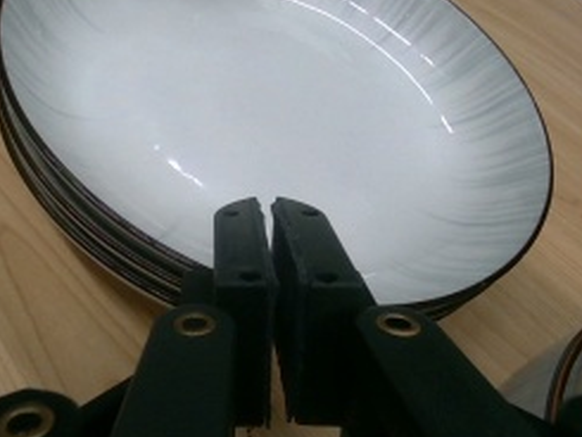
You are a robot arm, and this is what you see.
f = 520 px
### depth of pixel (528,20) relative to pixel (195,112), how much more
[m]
Close to 0.191 meters.

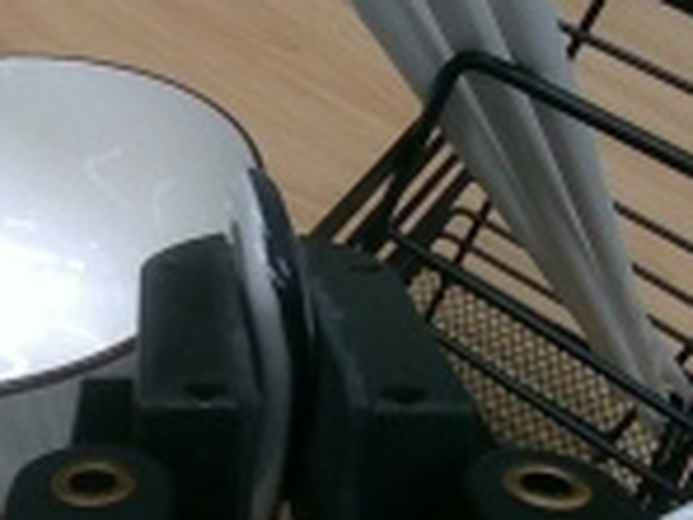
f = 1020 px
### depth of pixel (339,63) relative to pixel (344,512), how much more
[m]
Close to 0.336 meters.

